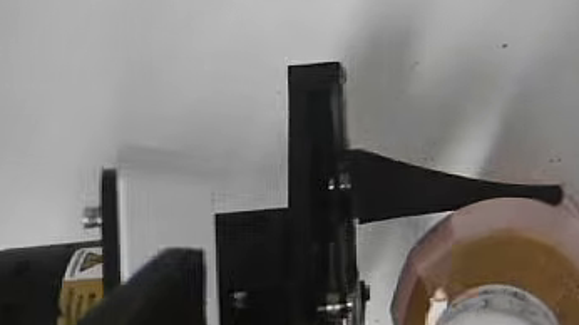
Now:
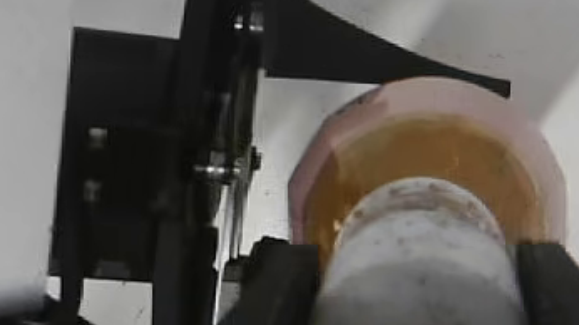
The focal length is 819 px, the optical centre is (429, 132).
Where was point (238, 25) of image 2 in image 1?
[331, 186]
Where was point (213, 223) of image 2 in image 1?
out of view
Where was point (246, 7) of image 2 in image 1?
[335, 170]
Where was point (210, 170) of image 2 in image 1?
[329, 308]
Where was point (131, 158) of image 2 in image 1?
[267, 310]
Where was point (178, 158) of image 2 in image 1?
[302, 303]
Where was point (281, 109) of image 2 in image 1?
[381, 242]
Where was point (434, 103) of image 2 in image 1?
[491, 222]
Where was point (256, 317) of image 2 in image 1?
on the gripper
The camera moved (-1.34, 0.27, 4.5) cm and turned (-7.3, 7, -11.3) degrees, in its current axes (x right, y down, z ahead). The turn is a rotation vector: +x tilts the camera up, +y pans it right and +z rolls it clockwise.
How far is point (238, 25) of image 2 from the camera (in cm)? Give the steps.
Same point in image 1: (331, 186)
Lens distortion: small
With the camera's turn undone = (331, 186) rotated by (7.3, -7, 11.3) degrees = (229, 51)
Disparity in y = 51 − 25 = 26 px
Pixels from centre = 51 − 132 = -81 px
Depth = (focal length × move down − pixels from centre × move ahead) ÷ disparity = (819 × 0.27 − (-81) × 4.5) ÷ 26 = (221.13 − (-364.5)) ÷ 26 = 585.63 ÷ 26 = 22.5 cm
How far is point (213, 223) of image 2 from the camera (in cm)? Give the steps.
Same point in image 1: out of view, so can't triangulate
Depth ≈ 22.8 cm
